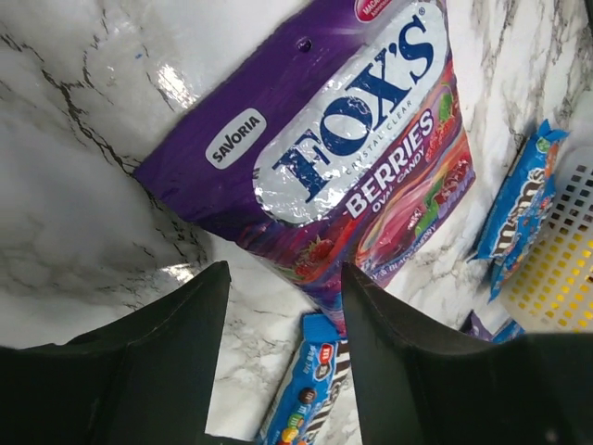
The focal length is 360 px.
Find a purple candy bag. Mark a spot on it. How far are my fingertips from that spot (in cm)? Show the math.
Where the fingertips would meet: pixel (283, 272), depth ≈ 14.9 cm
Purple candy bag: pixel (326, 158), depth ≈ 12.9 cm
Ahead = object depth − fingertip depth = 12.9 − 14.9 = -2.0 cm
Right of the fingertips ≈ 1.6 cm
Down from the fingertips ≈ -4.3 cm
Distance = √(ahead² + right² + down²) = √((-2.0)² + 1.6² + (-4.3)²) = 5.0 cm
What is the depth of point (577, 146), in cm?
38.7
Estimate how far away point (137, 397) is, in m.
0.07
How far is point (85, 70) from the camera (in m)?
0.10
